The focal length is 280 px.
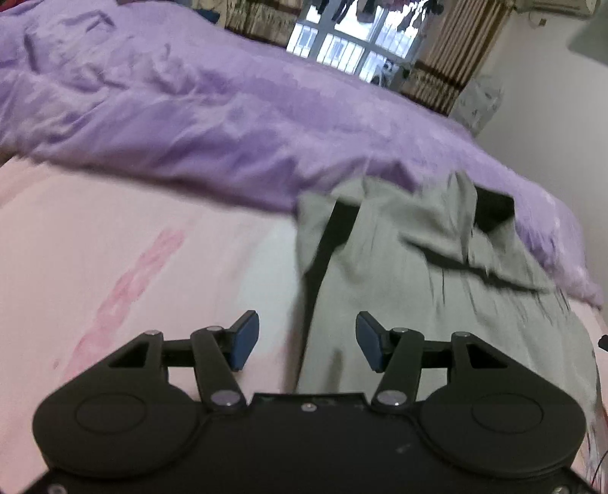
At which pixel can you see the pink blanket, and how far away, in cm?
(114, 266), 18.8 cm

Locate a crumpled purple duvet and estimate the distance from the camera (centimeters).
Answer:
(190, 114), 26.7 centimeters

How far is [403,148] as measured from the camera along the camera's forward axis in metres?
0.48

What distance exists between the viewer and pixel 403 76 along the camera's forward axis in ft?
6.73

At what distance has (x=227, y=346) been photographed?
97 millimetres

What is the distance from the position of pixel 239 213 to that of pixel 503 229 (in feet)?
1.33

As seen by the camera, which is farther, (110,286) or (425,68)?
(425,68)

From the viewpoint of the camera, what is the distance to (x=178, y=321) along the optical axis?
0.18 metres

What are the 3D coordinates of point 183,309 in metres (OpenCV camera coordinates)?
(-0.094, 0.047, 0.192)

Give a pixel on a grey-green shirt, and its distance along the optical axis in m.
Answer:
[399, 289], 0.241 m

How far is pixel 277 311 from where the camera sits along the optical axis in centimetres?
22.3

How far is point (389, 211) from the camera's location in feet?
1.07

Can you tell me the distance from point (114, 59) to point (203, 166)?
1.080 feet

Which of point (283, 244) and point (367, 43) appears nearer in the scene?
point (283, 244)

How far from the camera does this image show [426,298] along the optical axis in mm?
248

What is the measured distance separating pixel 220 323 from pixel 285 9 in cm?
214.2

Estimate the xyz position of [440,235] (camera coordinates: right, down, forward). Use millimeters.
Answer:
(174, -17, 348)

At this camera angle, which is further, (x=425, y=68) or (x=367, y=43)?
(x=367, y=43)

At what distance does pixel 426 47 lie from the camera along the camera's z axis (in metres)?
1.75

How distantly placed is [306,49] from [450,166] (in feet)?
10.78
